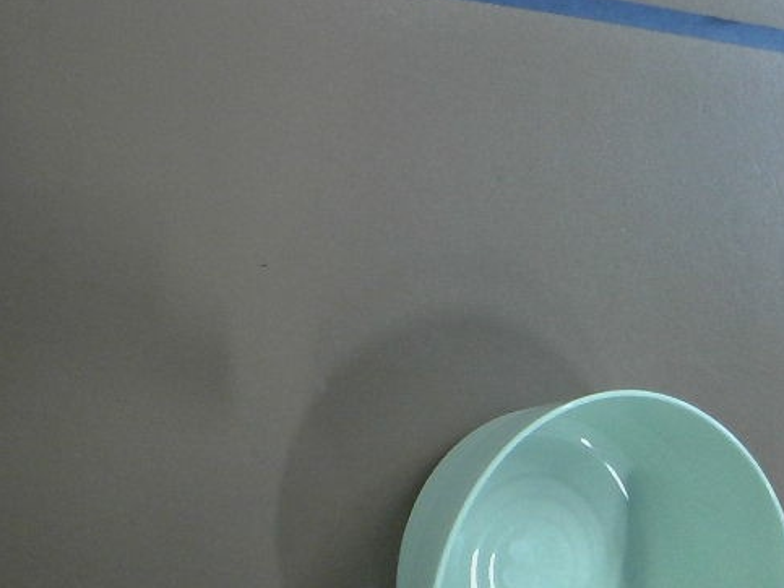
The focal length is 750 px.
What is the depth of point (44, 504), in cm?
19.9
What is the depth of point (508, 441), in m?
0.194
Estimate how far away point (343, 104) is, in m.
0.239
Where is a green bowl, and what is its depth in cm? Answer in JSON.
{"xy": [620, 489], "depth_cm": 24.2}
